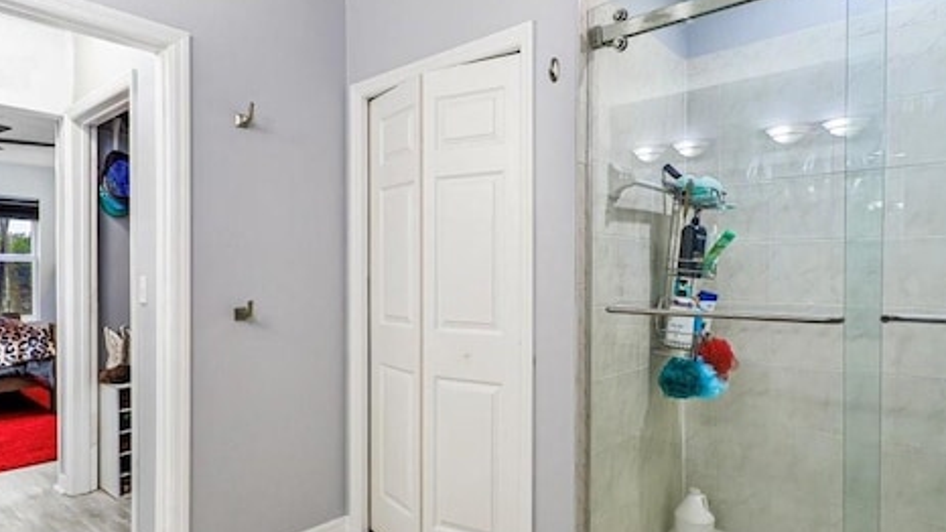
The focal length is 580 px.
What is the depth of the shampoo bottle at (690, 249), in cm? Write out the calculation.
Endpoints: (696, 212), (689, 277)
Actual size ≈ 25.0 cm
Apparent size = √((696 − 689)² + (277 − 212)²) = 65 px
Distance = focal length × actual size / apparent size = 580 × 25.0 / 65 = 223.1 cm
